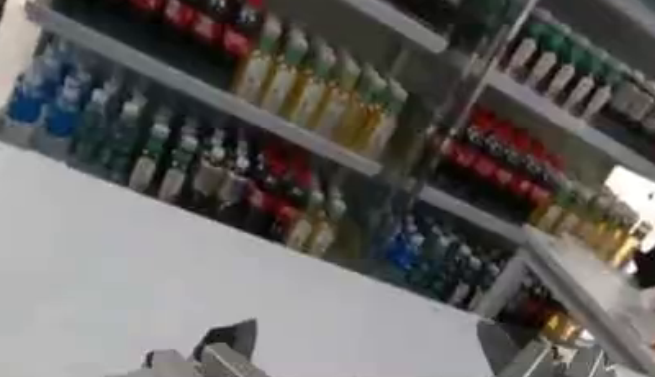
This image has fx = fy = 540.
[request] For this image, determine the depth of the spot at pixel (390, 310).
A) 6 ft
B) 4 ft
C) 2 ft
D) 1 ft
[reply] C
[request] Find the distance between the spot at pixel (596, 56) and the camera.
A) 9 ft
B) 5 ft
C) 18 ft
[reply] B
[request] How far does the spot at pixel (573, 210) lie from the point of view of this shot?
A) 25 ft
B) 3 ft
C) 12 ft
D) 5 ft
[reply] D
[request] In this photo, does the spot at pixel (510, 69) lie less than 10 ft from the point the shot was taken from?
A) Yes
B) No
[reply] A
